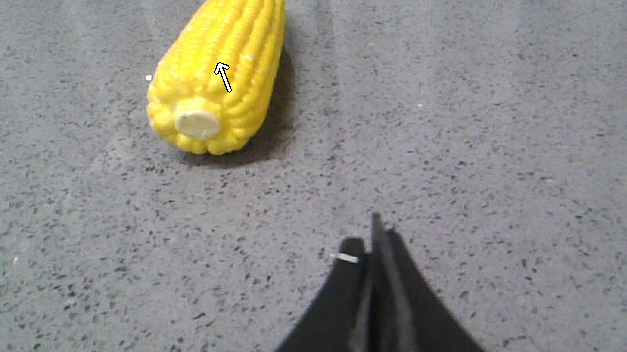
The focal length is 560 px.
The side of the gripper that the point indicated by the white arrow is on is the left.
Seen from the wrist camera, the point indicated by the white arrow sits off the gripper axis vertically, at 0.011 m up.
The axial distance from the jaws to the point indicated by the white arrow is 0.131 m.
